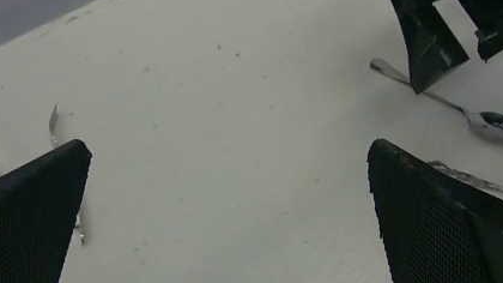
**Question:** How far is the spoon @ <495, 127> displaced sideways from the gripper fingers, in millimetres?
**Answer:** That's 243 millimetres to the right.

**Question:** Along the approach vector, what's the offset from the TCP to the spoon @ <495, 127>, in millimetres?
**Answer:** 187 millimetres forward.

